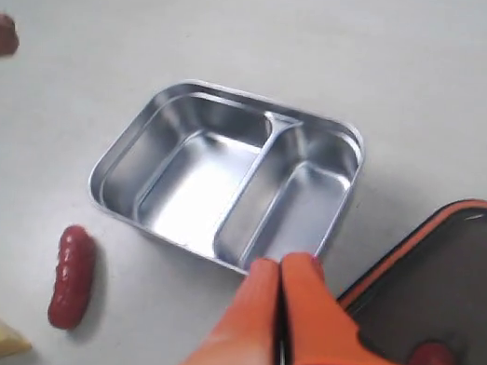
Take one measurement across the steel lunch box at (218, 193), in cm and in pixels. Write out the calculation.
True size: about 15.1 cm
Opposite edges: (198, 254), (251, 95)
Size in pixels = sqrt((251 - 198)^2 + (254 - 95)^2) = 168 px
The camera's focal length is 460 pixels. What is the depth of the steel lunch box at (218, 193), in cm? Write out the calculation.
Distance from the camera = focal length * true size / size in pixels = 460 * 15.1 / 168 = 41.3 cm
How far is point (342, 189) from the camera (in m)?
0.42
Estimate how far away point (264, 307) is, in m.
0.09
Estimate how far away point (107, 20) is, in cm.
64.4
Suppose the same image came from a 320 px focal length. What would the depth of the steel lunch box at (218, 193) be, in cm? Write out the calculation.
Distance from the camera = focal length * true size / size in pixels = 320 * 15.1 / 168 = 28.8 cm
